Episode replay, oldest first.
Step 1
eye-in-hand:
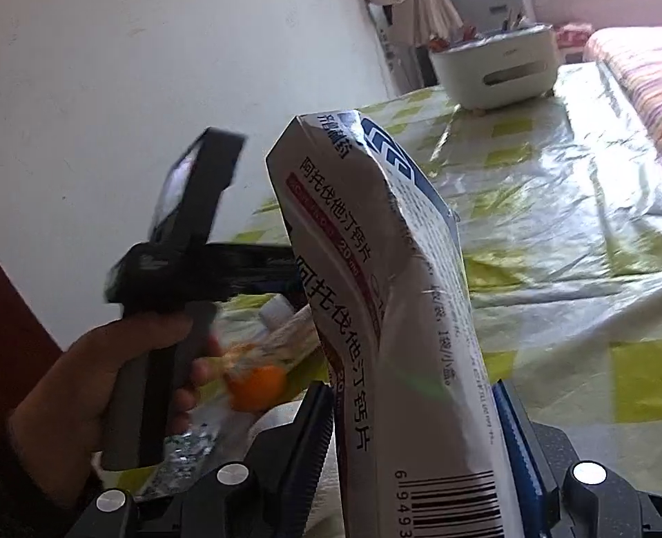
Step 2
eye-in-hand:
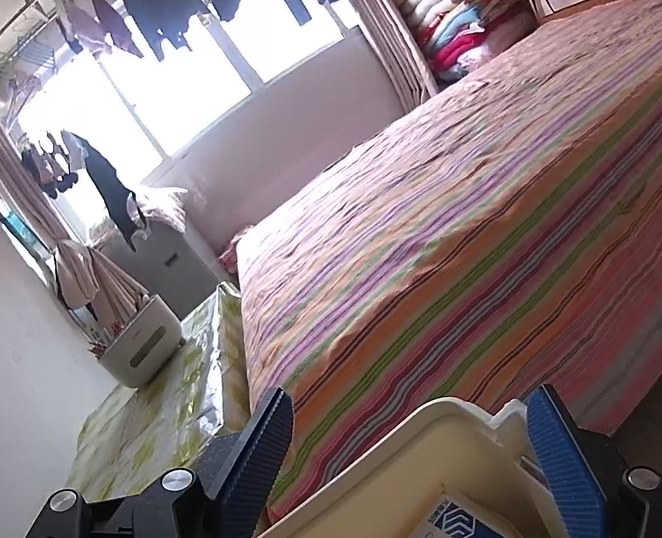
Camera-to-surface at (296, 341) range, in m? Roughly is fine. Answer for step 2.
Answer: 0.46 metres
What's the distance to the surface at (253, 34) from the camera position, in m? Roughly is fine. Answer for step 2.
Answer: 2.63 metres
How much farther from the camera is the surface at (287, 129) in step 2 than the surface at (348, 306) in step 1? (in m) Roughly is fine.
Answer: 2.68 metres
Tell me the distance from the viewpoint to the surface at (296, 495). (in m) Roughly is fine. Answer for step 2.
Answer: 0.34 metres
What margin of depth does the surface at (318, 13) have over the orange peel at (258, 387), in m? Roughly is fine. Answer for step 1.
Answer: 0.90 metres
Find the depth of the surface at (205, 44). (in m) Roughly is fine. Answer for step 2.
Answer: 2.55 metres
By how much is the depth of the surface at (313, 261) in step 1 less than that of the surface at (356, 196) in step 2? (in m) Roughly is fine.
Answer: 0.73 metres
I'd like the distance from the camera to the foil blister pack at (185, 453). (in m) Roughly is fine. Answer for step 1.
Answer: 0.27 metres
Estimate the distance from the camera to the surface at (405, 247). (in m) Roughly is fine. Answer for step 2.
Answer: 0.46 metres
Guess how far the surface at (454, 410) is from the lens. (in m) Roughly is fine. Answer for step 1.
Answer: 0.07 metres
